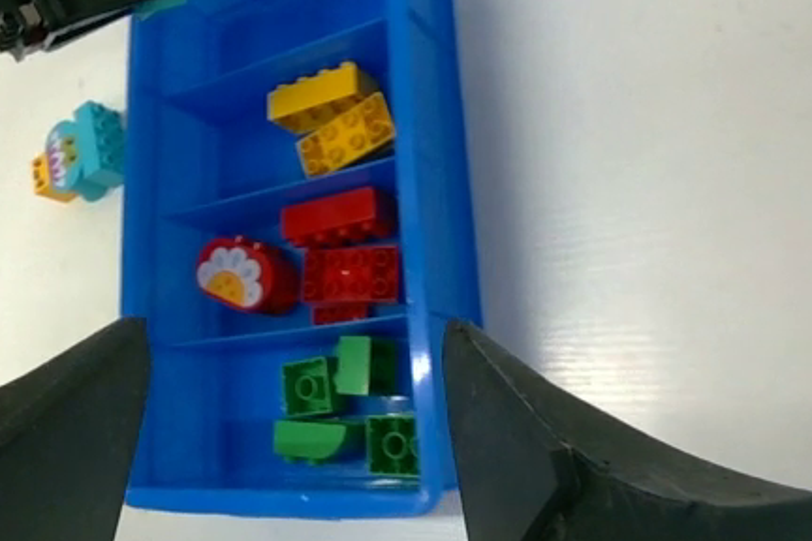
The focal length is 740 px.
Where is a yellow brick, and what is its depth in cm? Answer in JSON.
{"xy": [318, 98], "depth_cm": 44.8}
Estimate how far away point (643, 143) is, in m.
0.373
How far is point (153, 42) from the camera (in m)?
0.485
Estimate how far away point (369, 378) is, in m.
0.393
